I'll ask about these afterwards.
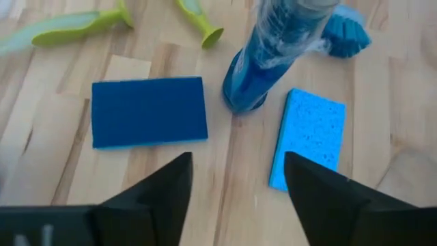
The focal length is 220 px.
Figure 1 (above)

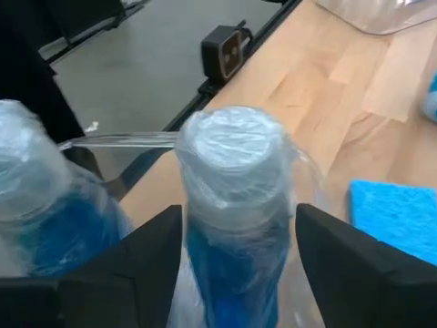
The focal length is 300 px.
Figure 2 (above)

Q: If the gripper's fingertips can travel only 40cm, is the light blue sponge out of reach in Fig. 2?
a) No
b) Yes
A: a
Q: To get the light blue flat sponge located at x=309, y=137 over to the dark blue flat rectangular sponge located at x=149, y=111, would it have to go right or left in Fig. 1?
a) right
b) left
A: b
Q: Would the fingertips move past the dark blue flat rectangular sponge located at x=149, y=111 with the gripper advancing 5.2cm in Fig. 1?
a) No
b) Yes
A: a
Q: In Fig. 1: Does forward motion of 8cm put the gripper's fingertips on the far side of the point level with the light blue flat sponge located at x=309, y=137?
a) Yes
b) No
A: b
